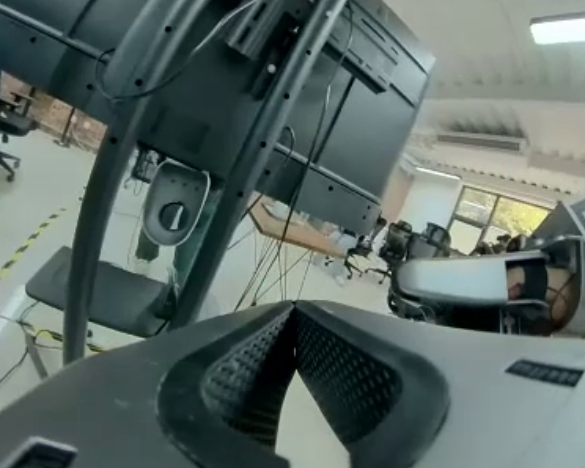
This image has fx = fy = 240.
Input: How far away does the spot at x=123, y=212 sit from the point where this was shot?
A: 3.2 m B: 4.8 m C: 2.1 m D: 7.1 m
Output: C
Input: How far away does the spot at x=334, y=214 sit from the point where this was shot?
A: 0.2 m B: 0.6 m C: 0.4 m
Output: B
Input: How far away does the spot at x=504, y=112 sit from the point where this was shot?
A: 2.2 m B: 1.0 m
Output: A
